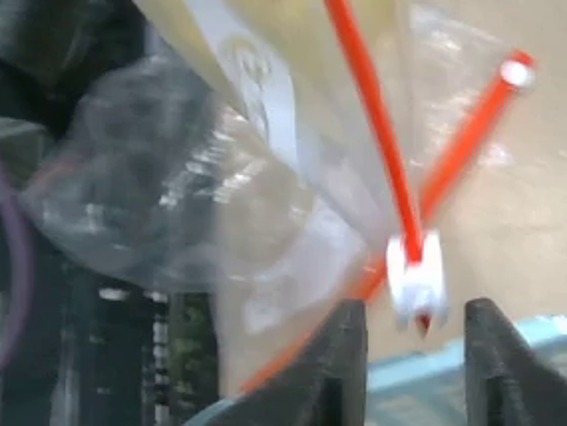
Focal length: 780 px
Estimate the distance between the camera and the surface at (514, 359). [meters]
around 0.104 m
What's the range from the camera to the surface at (482, 393), in meters?
around 0.097 m
Now determine: the surface at (84, 170) or the surface at (448, 287), which is farther from the camera?
the surface at (84, 170)
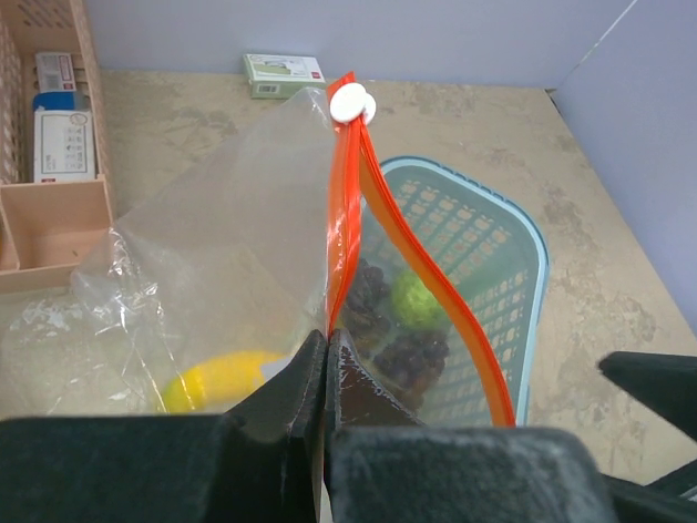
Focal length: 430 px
Estimate the distance between the camera and the surface at (94, 122). [meters]
around 0.448 m
What's the range from the camera to the surface at (546, 93), in meters?
around 0.891 m
Now determine: the surface at (11, 326) or the surface at (422, 478), which is farther from the camera?
the surface at (11, 326)
